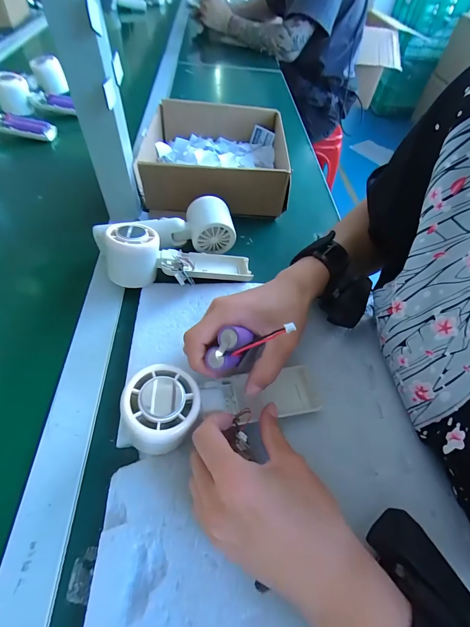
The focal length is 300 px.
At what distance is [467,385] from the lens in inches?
8.69

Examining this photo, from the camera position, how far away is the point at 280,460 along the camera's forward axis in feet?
0.667

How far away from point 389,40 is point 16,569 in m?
1.963

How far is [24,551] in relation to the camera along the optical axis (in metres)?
0.211

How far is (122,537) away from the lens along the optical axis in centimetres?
21.2

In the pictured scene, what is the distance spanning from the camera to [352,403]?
28.4 centimetres

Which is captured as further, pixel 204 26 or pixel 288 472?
pixel 204 26

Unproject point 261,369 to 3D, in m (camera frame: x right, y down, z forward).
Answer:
(0.021, 0.044, 0.236)

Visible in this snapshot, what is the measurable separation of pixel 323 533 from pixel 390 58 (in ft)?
5.957

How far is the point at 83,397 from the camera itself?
0.901ft

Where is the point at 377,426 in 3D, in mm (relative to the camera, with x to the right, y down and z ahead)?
(129, 102, 271)

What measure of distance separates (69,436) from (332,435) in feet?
0.755

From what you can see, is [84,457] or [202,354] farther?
[84,457]

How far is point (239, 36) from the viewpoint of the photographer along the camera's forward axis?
3.358 feet

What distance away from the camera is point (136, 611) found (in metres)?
0.190

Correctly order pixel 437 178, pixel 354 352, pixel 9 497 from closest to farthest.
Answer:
1. pixel 437 178
2. pixel 354 352
3. pixel 9 497

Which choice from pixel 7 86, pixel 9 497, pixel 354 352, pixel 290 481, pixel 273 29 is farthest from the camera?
pixel 273 29

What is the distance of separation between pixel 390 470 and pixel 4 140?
794 millimetres

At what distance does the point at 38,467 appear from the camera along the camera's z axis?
24.1 cm

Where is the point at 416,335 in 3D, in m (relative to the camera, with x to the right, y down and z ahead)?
(0.146, 0.018, 0.241)

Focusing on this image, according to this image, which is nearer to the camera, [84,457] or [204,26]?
[84,457]

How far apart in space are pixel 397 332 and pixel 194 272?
21.4cm

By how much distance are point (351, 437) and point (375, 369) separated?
0.244 ft
